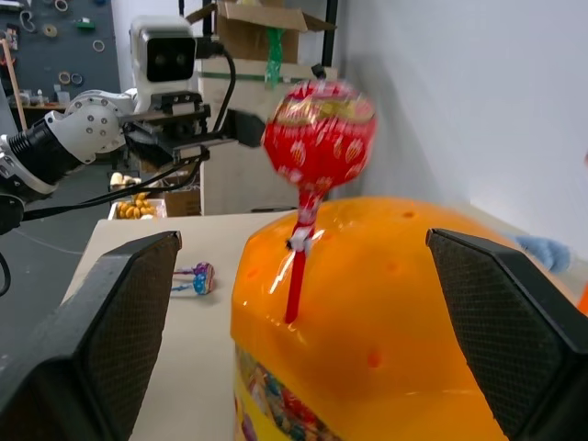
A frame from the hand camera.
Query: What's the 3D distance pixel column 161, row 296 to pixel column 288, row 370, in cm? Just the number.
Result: 7.7
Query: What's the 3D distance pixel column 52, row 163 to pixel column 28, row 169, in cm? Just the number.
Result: 2.1
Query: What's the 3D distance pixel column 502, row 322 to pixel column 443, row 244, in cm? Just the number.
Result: 3.0
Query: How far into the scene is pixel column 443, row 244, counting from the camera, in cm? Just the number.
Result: 9.7
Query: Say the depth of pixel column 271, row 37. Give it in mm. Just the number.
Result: 931
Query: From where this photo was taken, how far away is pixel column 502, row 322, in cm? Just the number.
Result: 7.0
